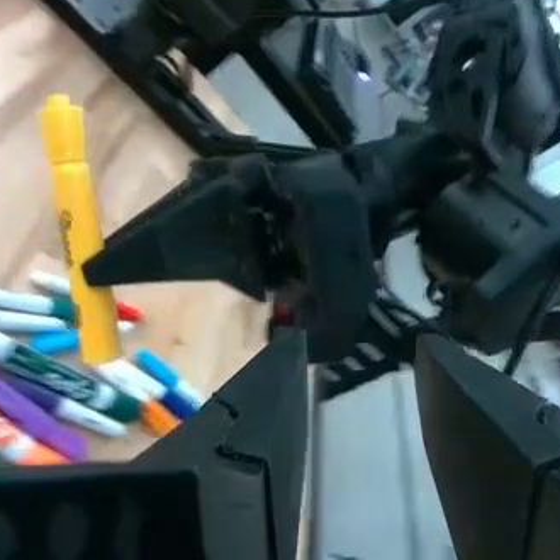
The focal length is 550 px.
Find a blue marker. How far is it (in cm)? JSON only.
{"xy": [150, 364], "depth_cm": 42.6}
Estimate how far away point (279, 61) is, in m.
0.92
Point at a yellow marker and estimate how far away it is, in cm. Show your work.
Position in the image: (63, 116)
Edge pixels: (58, 96), (104, 362)
Apparent size = sqrt((104 - 58)**2 + (362 - 96)**2) = 270 px
True size ~ 11.9 cm
Distance from the camera = focal length * true size / apparent size = 550 * 11.9 / 270 = 24.2 cm
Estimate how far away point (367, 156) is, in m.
0.28
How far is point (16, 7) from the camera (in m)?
0.52
